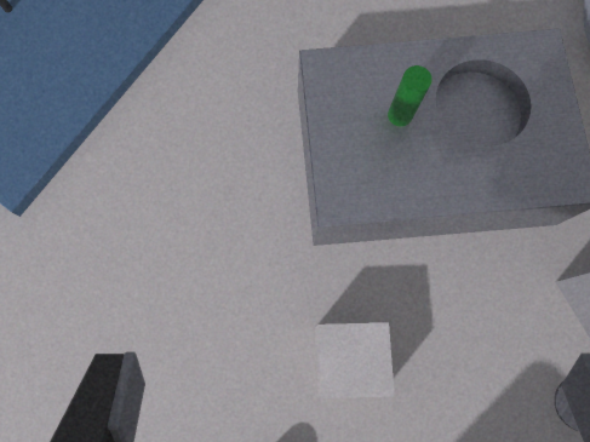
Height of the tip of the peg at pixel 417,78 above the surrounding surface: 3.2 cm
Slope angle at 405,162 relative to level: 0 deg
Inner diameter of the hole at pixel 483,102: 3.9 cm
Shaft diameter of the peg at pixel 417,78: 1.0 cm
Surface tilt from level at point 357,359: 0 deg
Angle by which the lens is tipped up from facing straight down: 13 deg
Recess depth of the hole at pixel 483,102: 1.1 cm
